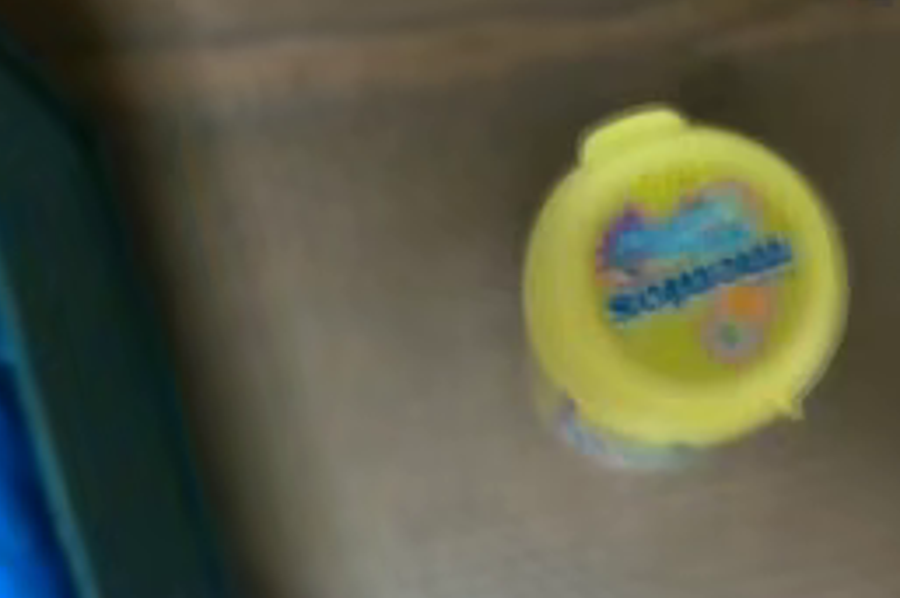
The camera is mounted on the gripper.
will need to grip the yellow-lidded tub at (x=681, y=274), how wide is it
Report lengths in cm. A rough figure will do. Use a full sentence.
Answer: The width across the yellow-lidded tub at (x=681, y=274) works out to 6 cm.
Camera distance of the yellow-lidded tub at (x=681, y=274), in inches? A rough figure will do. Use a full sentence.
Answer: The z-distance from the camera to the yellow-lidded tub at (x=681, y=274) is 8 in.
